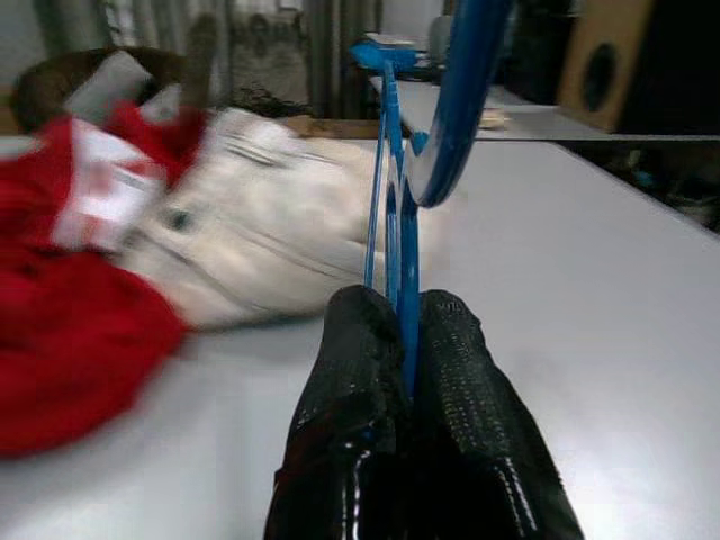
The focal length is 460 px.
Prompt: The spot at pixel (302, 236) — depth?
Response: 10.5 in.

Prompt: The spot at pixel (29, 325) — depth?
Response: 8.8 in.

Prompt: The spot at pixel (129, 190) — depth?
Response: 11.3 in.

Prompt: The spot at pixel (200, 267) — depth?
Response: 10.9 in.

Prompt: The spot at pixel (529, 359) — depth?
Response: 10.8 in.

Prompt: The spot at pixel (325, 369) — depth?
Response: 2.7 in.

